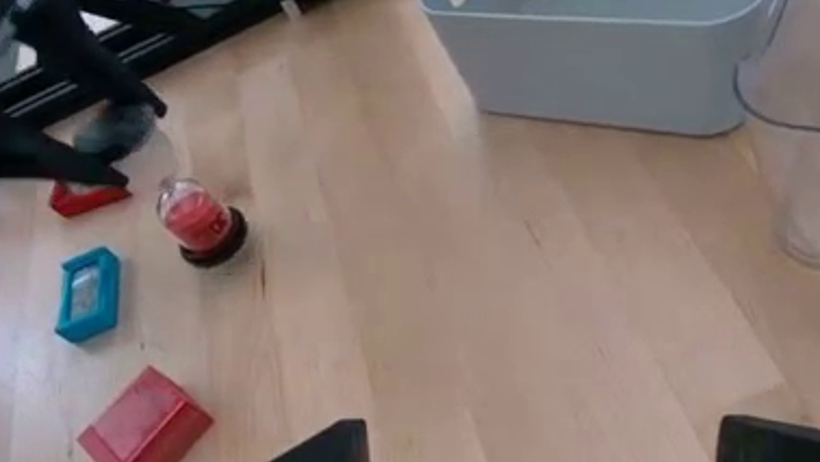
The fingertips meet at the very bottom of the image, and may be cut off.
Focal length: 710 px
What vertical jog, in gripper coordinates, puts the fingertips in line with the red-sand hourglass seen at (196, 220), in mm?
It's 30 millimeters down.
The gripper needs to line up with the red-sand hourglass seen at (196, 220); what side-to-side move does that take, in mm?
Maybe 184 millimeters left.
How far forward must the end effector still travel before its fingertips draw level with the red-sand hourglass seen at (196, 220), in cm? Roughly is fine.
About 32 centimeters along the axis.
